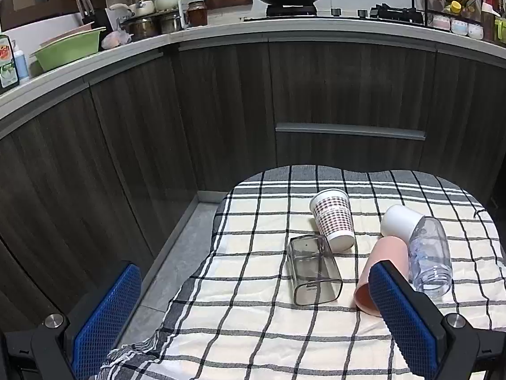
(1) Should a centred tool travel towards or away from the right side of the frame to grab the pink cup at (388, 247)?
Solution: towards
(2) For a narrow frame that holds only half the photo, right or left, which half should go in so the patterned paper cup at (329, 205) is included?
Solution: right
